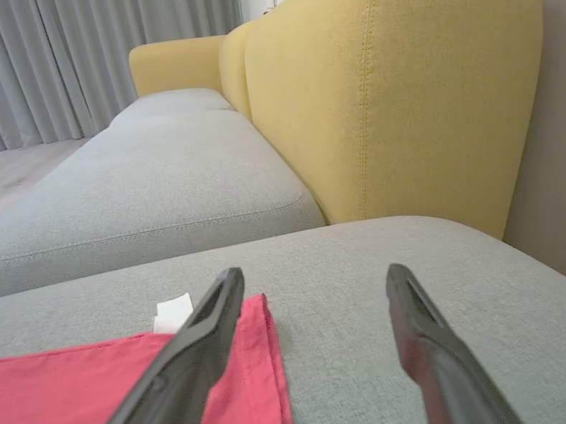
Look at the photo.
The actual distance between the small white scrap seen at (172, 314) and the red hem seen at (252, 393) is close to 10.2 cm.
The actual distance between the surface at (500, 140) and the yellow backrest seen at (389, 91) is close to 20.0 cm.
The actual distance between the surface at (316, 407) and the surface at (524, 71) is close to 53.5 cm.
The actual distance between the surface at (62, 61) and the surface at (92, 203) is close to 318.4 cm.
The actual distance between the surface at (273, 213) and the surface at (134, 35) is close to 322.9 cm.
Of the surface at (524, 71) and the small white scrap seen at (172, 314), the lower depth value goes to the small white scrap seen at (172, 314).
